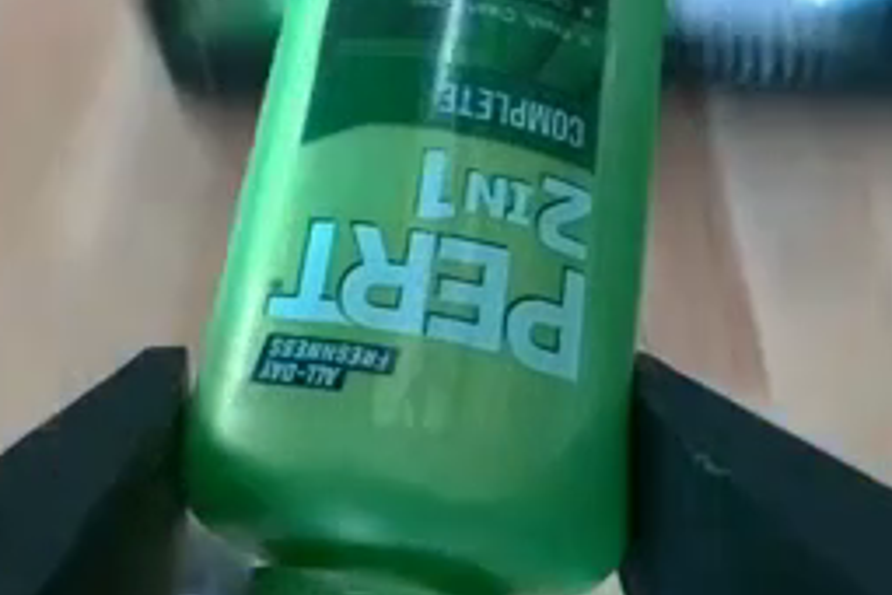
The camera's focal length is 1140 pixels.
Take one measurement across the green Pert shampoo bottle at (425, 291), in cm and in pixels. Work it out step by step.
Actual size ≈ 3.7 cm
Edges: (224, 276), (636, 308)
Apparent size = √((636 − 224)² + (308 − 276)²) = 413 px
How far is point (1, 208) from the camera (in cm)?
39.8
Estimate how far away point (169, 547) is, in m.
0.093
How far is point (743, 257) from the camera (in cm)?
38.5
